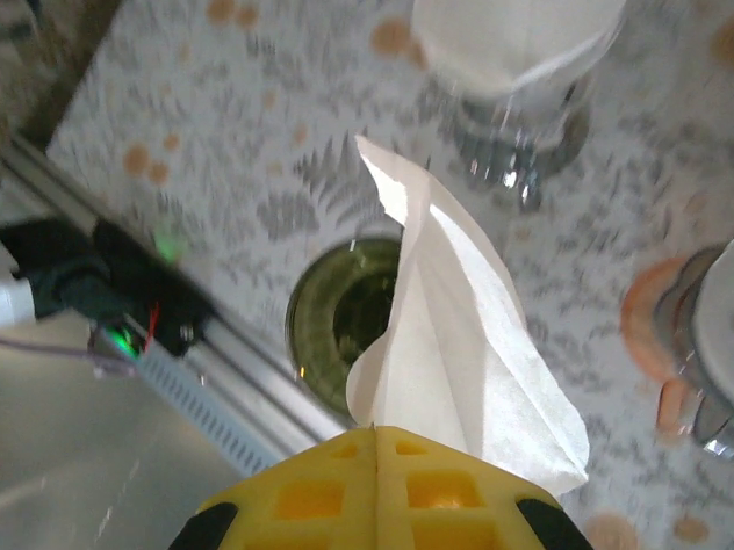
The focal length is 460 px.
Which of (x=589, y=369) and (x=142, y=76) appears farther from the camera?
(x=142, y=76)

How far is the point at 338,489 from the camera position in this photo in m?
0.070

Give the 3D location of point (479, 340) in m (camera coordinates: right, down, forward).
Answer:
(0.036, 0.021, 0.145)

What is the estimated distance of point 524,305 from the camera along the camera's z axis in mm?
385

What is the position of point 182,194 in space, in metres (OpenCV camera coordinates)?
(-0.209, -0.092, 0.515)

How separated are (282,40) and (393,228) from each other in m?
0.244

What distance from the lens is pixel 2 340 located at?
0.594 m

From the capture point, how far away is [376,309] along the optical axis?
304 mm

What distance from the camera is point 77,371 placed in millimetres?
550

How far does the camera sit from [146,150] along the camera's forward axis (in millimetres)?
538

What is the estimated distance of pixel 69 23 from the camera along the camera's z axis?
0.595 meters

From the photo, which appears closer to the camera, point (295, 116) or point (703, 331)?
point (703, 331)

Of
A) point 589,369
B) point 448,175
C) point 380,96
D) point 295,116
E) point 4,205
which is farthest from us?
point 4,205

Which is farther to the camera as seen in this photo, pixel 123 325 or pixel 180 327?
pixel 123 325

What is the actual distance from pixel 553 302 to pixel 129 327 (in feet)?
1.503

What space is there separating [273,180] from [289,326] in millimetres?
254

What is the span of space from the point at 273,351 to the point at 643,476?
34.0 cm

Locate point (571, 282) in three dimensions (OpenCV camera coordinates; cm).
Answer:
(17.0, 0.6, 37.4)

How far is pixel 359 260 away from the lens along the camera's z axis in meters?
0.265

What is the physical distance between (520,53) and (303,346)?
7.81 inches

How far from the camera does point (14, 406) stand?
0.582 m

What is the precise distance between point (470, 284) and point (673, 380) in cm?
28.6

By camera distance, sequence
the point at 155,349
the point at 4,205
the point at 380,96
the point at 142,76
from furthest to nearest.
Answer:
the point at 4,205, the point at 142,76, the point at 155,349, the point at 380,96
